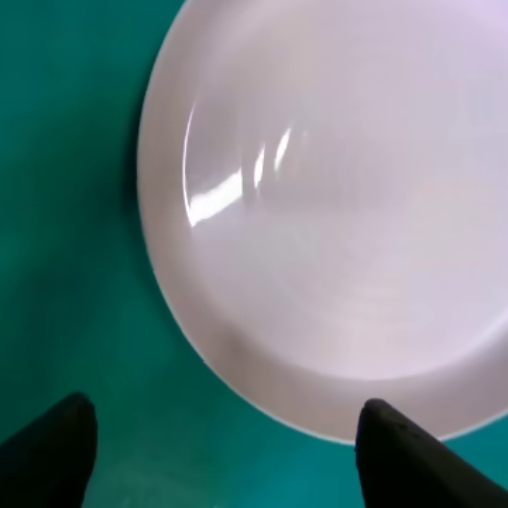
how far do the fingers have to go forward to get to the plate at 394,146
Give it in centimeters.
9.7 centimeters.
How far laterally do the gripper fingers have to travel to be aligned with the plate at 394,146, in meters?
Right 0.062 meters.
